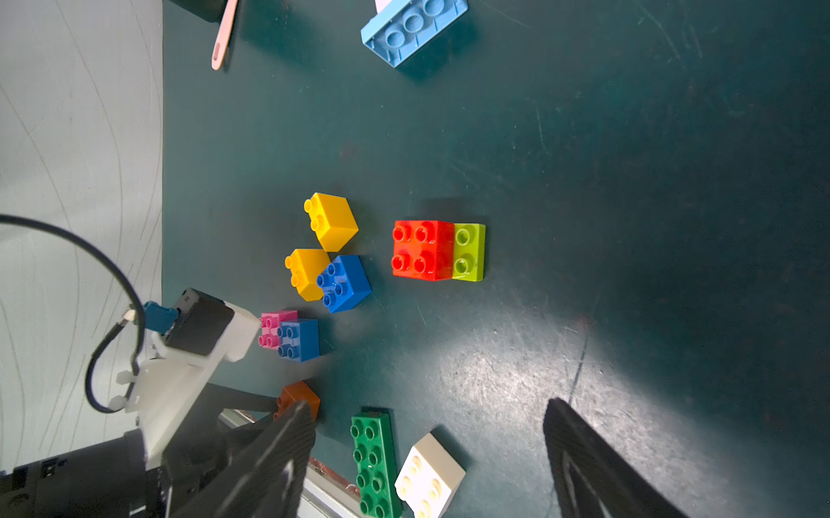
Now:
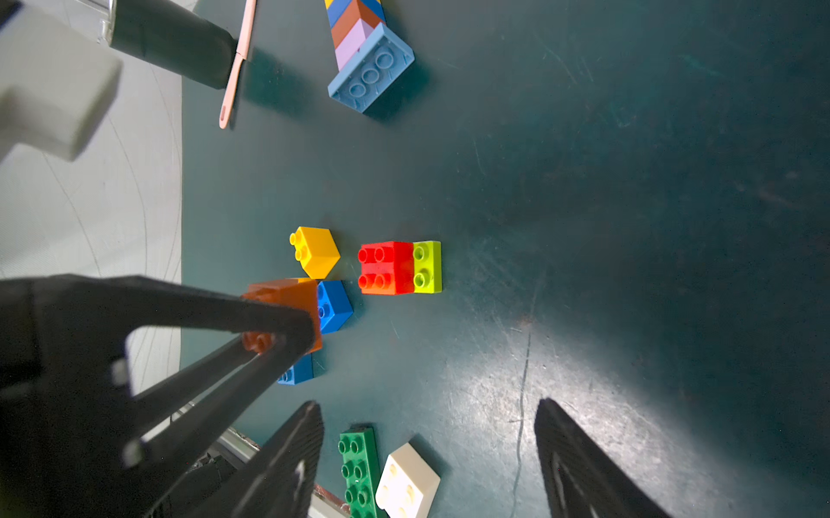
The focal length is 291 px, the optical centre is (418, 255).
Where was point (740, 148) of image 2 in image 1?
out of view
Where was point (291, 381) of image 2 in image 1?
[296, 358]
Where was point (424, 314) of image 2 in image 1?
[459, 302]
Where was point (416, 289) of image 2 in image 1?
[456, 275]
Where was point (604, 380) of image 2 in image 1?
[673, 394]
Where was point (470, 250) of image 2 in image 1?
[522, 238]
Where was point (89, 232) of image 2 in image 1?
[54, 174]
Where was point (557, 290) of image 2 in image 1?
[626, 293]
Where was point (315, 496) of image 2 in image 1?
[319, 475]
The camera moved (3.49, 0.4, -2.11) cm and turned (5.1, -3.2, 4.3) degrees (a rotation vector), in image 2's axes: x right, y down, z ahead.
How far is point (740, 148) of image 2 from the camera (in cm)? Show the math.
In image 1: out of view, so can't triangulate
Estimated depth ~ 11.3 cm
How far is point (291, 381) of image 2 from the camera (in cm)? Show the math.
In image 1: (296, 358)
Lens distortion: small, but non-square pixels can throw off triangulation
Estimated depth ~ 27.6 cm
